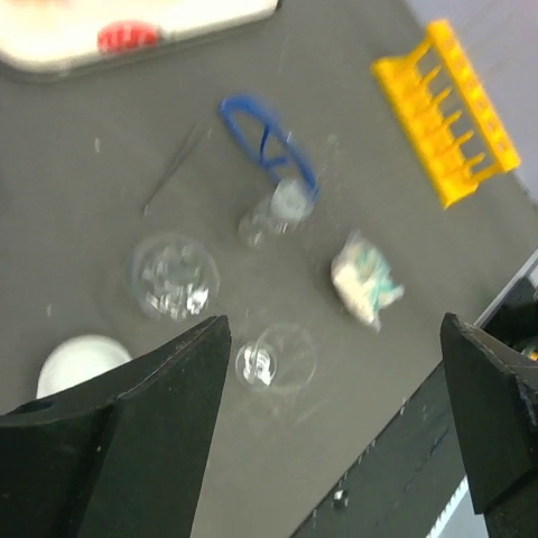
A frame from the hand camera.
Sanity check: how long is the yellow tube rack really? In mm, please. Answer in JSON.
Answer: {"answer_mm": 214}
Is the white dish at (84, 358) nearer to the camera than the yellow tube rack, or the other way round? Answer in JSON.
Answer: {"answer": "white dish"}
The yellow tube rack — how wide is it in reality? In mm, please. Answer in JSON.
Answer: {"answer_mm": 118}
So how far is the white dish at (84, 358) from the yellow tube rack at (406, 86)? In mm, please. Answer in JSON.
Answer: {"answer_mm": 551}
